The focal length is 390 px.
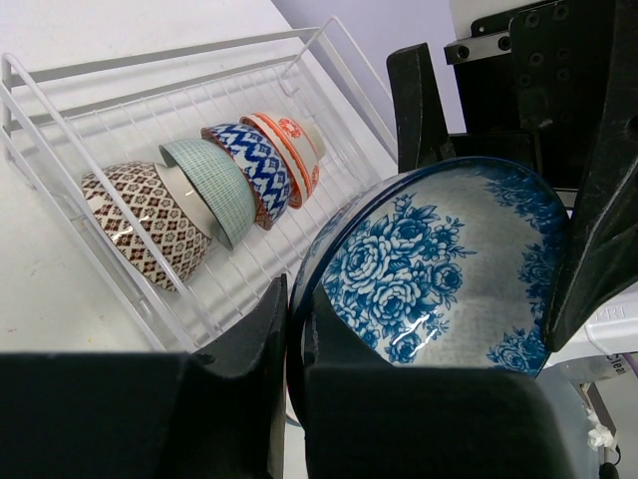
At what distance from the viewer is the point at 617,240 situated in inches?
5.61

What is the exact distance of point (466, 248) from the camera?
17.3 centimetres

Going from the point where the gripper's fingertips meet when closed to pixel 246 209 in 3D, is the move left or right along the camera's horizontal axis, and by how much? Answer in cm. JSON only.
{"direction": "left", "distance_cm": 5.4}

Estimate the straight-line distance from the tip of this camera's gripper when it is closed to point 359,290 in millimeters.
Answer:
30

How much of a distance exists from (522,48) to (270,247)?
0.371 m

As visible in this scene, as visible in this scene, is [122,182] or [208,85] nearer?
[122,182]

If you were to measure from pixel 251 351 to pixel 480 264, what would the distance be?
0.129 meters

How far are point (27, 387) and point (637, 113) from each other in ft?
0.587

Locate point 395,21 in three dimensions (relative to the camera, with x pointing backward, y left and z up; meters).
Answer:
(-0.632, -0.127, 0.360)

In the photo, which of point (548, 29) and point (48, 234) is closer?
point (548, 29)

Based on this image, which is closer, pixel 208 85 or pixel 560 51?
pixel 560 51

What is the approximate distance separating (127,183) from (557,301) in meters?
0.267

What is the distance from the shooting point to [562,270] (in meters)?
0.144

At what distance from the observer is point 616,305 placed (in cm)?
39.9

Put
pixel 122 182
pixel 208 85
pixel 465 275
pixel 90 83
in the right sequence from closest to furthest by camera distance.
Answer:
pixel 465 275, pixel 122 182, pixel 90 83, pixel 208 85

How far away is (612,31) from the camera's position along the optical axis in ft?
0.435

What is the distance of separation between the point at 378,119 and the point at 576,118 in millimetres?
599

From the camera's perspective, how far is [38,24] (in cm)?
40.6

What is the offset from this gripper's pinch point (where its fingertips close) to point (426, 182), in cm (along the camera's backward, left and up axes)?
(0.6, -4.6, 4.0)

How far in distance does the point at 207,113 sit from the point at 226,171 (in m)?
0.224

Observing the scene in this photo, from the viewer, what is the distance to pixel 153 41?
49.0 cm

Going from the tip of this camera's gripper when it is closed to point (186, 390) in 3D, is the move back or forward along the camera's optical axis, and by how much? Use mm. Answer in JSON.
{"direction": "back", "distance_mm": 115}

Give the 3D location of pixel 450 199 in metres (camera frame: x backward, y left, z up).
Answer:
(-0.155, -0.053, 0.017)

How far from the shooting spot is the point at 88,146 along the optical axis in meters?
0.392

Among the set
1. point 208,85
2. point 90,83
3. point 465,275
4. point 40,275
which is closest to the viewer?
point 465,275

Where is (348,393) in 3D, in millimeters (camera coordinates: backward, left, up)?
(-32, -3, -12)

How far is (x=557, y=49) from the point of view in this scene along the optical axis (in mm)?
148
